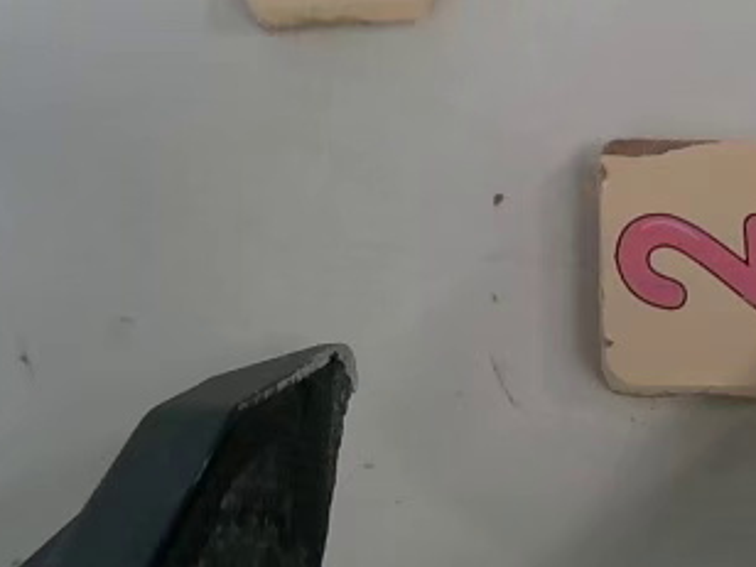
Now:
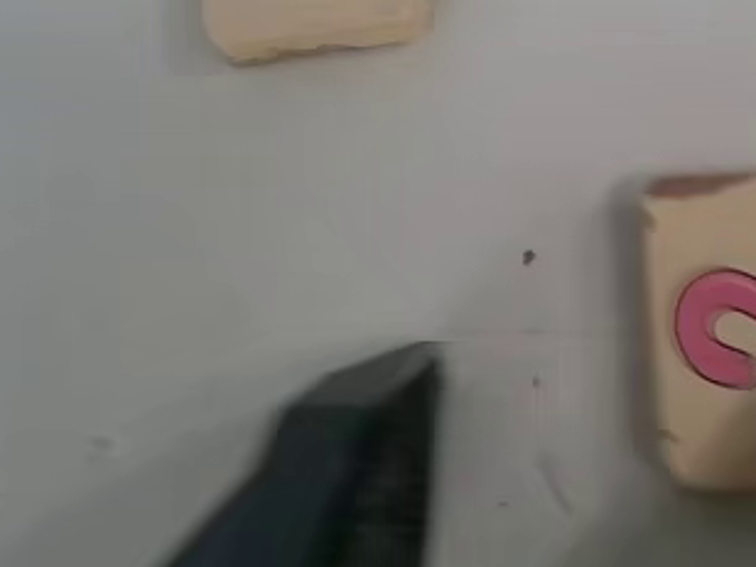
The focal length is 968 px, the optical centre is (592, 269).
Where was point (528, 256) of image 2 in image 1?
[498, 198]
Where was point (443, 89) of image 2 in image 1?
[439, 60]
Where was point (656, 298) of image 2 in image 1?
[603, 234]
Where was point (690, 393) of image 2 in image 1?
[627, 311]
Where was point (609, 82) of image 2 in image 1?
[580, 64]
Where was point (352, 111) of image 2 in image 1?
[361, 72]
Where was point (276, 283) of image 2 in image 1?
[286, 204]
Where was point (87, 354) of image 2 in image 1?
[122, 249]
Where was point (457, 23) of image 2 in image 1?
[455, 8]
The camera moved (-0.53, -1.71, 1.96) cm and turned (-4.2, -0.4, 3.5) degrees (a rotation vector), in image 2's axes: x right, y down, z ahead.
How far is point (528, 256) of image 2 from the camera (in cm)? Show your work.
Match in image 1: (498, 198)
Lens distortion: small
Without the rotation = (498, 198) rotated by (4.2, 0.4, -3.5) degrees = (498, 132)
Parallax in y = 132 - 256 = -124 px
Pixels from centre = 132 - 269 = -137 px
Depth = (focal length * move down - pixels from centre * move ahead) / parallax = (968 * (-1.71) - (-137) * 1.96) / (-124) = (-1655.28 - (-268.52)) / (-124) = -1386.76 / (-124) = 11.2 cm
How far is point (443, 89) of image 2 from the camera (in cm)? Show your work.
Match in image 1: (439, 60)
Lens distortion: small
Without the rotation = (439, 60) rotated by (4.2, 0.4, -3.5) degrees = (428, -5)
Parallax in y = -5 - 89 = -94 px
Pixels from centre = -5 - 269 = -274 px
Depth = (focal length * move down - pixels from centre * move ahead) / parallax = (968 * (-1.71) - (-274) * 1.96) / (-94) = (-1655.28 - (-537.04)) / (-94) = -1118.24 / (-94) = 11.9 cm
